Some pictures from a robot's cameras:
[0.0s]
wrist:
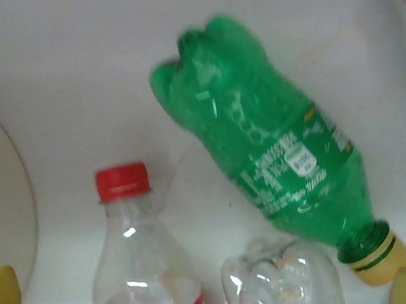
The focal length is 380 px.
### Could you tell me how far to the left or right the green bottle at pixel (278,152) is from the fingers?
Around 1.3 inches right.

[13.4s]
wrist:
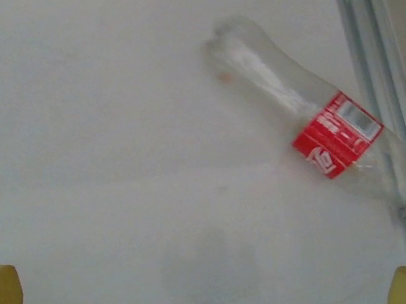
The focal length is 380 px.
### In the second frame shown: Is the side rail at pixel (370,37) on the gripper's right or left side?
Hmm, right.

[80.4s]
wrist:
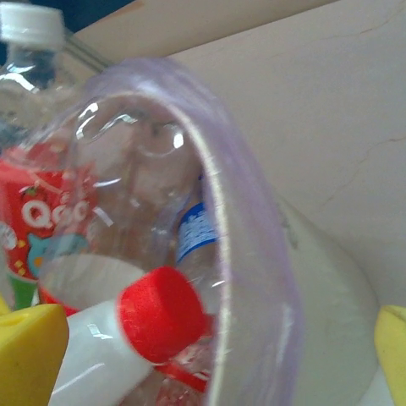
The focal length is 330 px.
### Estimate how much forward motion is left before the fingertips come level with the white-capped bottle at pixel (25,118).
Roughly 4.8 inches ahead of the tips.

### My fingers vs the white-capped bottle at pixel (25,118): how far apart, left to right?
Best guess: 4.4 inches left.

